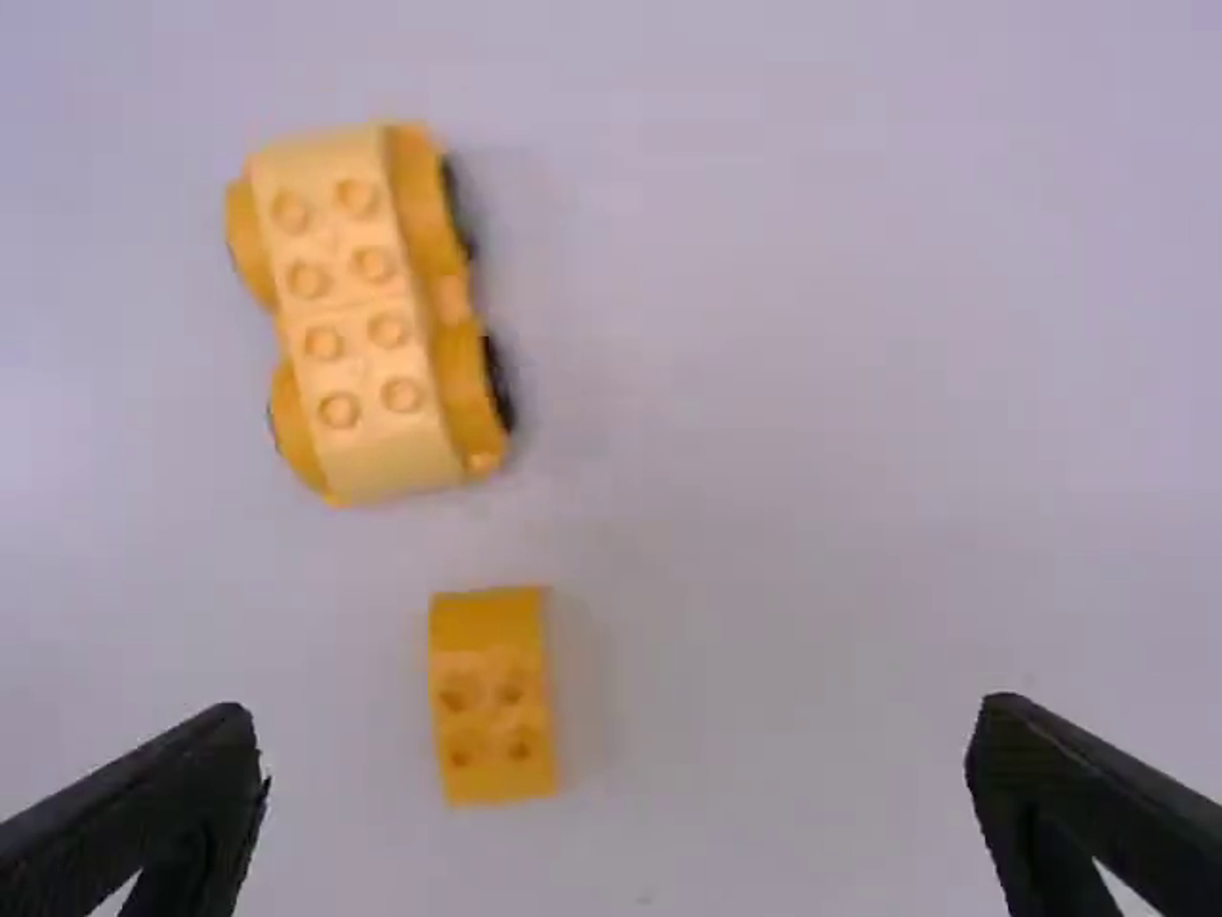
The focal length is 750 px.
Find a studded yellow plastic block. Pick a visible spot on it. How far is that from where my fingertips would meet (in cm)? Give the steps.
Where the fingertips would meet: at (618, 742), depth ≈ 9.5 cm
Studded yellow plastic block: at (485, 635), depth ≈ 19.6 cm
Ahead = object depth - fingertip depth = 19.6 - 9.5 = 10.1 cm
Right of the fingertips ≈ -3.4 cm
Down from the fingertips ≈ 0.9 cm
Distance = sqrt(ahead^2 + right^2 + down^2) = sqrt(10.1^2 + (-3.4)^2 + 0.9^2) = 10.7 cm
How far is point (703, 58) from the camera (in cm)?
20.3
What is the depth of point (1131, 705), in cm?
22.3
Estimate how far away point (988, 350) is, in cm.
21.2
